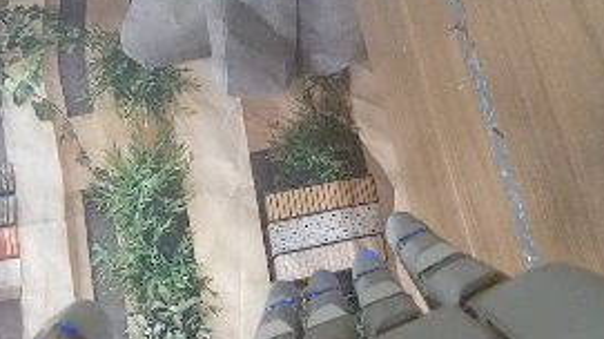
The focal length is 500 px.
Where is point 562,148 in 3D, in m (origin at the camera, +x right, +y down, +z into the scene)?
(0.110, -0.007, 0.210)

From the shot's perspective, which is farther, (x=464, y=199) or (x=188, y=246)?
(x=188, y=246)

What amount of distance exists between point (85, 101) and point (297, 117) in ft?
0.743

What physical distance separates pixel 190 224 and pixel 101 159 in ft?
0.382

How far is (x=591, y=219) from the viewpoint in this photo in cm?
20.0

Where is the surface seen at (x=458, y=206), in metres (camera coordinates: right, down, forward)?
(0.116, 0.026, 0.368)

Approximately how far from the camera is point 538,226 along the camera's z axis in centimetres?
24.7

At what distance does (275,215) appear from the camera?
1.703 ft

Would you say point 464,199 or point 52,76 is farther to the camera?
point 52,76

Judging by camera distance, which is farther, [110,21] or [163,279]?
[110,21]

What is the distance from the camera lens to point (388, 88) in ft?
1.627

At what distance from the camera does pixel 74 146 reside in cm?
54.0

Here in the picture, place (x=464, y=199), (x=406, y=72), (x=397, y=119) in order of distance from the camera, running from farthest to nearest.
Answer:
(x=397, y=119) → (x=406, y=72) → (x=464, y=199)

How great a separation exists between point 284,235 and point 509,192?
0.920 feet

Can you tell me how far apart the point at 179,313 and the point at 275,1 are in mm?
341

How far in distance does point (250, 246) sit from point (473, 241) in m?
0.242

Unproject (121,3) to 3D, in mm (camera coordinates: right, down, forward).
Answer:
(-206, -171, 591)

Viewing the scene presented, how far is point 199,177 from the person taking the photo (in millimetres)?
526

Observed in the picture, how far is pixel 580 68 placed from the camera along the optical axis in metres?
0.188

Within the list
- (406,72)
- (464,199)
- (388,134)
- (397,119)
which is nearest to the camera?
(464,199)

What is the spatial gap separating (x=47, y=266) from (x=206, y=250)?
0.548 feet

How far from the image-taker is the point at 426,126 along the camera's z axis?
39.7 centimetres

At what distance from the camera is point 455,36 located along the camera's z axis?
30.2 cm
